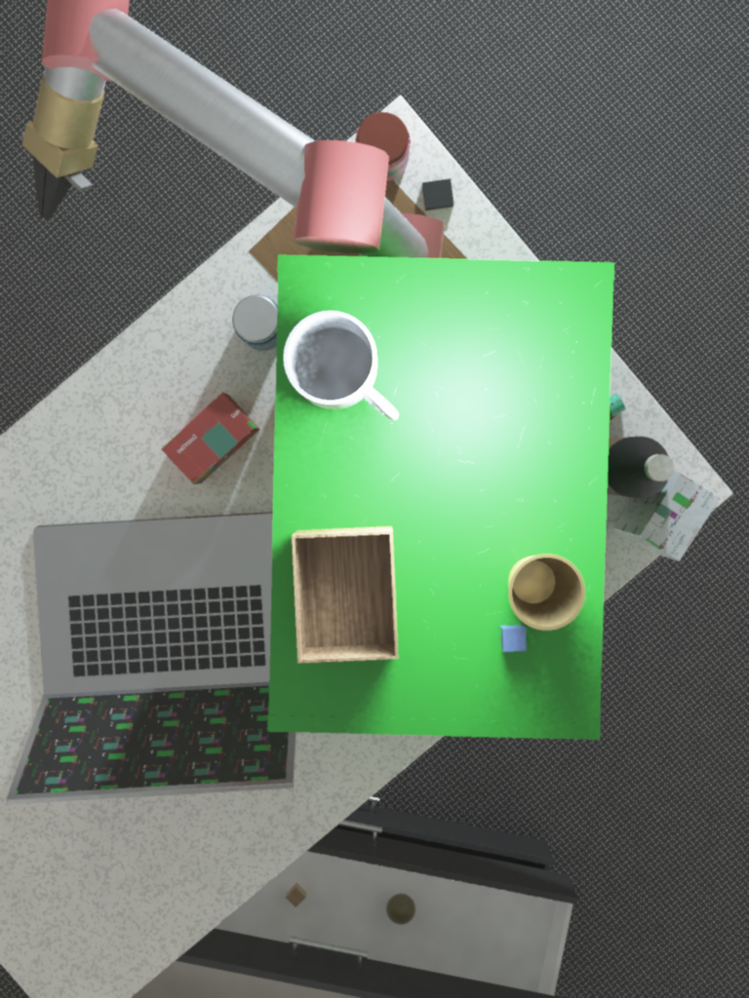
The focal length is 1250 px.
1. Farther one, the jar seen at x=387, y=139 or the bin seen at x=344, y=594? Format: JSON
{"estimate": "jar"}
2. how much deeper in the frame is the surface at x=73, y=582 than the mug seen at x=335, y=363
Report lengths in m. Round it. Format: JSON
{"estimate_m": 0.5}
3. i need the depth for the surface at x=128, y=55
Report lengths in m. Round it. Format: JSON
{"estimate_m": 1.2}
4. Which object lies further away from the lens, the surface at x=506, y=410 or the surface at x=186, y=329? Format: JSON
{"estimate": "surface at x=186, y=329"}
5. I'd like to know which is nearer the camera: the surface at x=201, y=47 or the surface at x=264, y=382. Format: JSON
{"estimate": "surface at x=264, y=382"}
